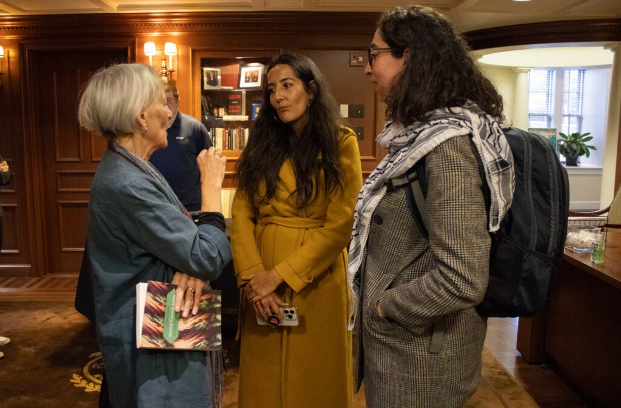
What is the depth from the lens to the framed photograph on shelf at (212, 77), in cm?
526.6
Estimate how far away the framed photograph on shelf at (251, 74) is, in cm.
527.0
